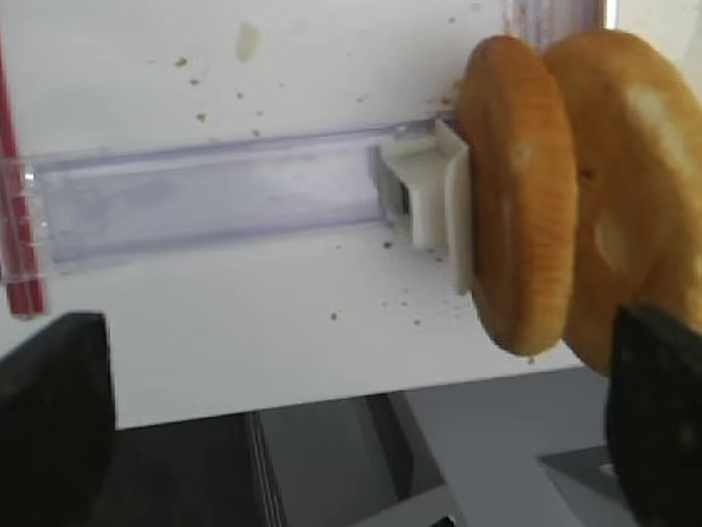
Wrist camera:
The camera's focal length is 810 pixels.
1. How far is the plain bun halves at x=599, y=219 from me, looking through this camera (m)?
0.22m, roughly.
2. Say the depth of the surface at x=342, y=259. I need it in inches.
11in.
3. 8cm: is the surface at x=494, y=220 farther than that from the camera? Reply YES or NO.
YES.
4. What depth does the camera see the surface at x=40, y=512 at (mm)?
101mm.
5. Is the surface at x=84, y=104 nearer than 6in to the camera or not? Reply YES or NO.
NO.
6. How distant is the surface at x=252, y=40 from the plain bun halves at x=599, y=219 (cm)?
It's about 12cm.
